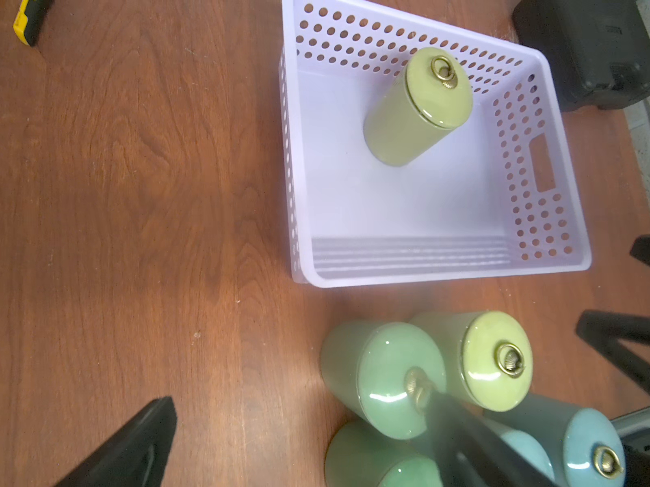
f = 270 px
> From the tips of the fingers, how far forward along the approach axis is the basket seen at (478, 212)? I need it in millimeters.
Around 288 millimeters forward.
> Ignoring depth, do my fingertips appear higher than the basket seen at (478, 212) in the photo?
No.
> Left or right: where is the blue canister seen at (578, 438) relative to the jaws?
Easy: right.
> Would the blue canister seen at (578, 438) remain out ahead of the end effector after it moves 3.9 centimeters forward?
Yes
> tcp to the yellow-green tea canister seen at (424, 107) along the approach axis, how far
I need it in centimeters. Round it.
It's 23 centimeters.
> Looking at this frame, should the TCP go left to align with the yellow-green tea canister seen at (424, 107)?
No
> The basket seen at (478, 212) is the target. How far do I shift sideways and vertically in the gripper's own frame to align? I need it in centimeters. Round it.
It's 24 centimeters to the right and 4 centimeters down in the gripper's frame.
